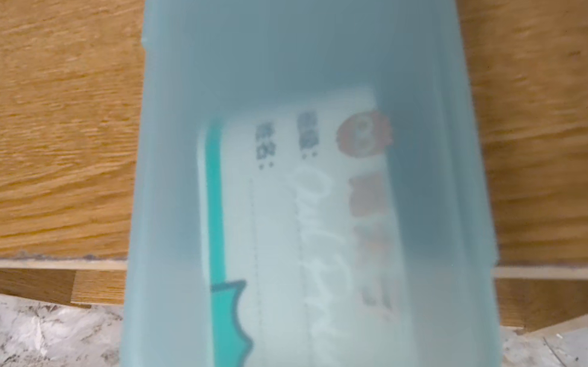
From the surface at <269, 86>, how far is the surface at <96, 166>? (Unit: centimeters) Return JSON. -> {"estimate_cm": 7}
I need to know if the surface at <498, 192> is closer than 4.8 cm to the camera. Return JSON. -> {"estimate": false}
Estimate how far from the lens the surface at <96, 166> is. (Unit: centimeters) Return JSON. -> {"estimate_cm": 13}
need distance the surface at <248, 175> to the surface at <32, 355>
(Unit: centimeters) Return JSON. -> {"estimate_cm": 33}
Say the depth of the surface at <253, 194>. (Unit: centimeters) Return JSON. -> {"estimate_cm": 8}
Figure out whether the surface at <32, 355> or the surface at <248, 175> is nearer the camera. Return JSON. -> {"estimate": "surface at <248, 175>"}
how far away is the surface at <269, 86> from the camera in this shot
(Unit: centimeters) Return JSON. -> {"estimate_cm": 9}
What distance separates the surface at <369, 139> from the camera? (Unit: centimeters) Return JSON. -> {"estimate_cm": 8}
